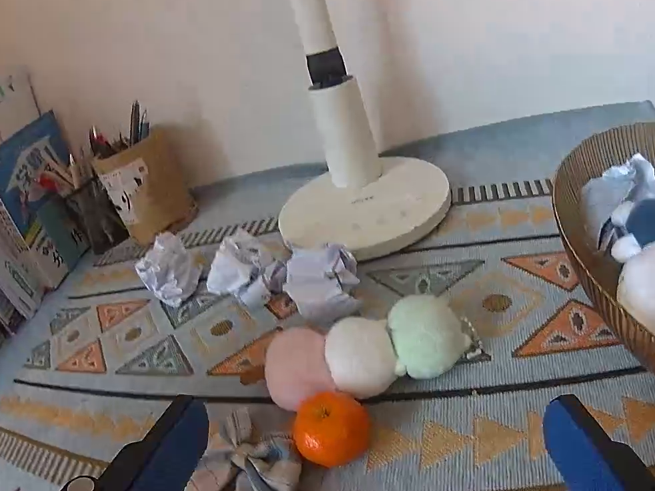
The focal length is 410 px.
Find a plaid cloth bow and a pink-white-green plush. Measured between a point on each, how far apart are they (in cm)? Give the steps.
Plaid cloth bow: pixel (250, 476), depth ≈ 18.2 cm
Pink-white-green plush: pixel (369, 349), depth ≈ 21.7 cm
Difference in the image plane ≈ 8.4 cm
Depth difference = 21.7 − 18.2 = 3.5 cm
Total distance = √(difference in the image plane² + depth difference²) = √(8.4² + 3.5²) = 9.1 cm
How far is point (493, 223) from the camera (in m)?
0.319
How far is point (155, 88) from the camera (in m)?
0.402
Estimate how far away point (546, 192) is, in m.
0.335
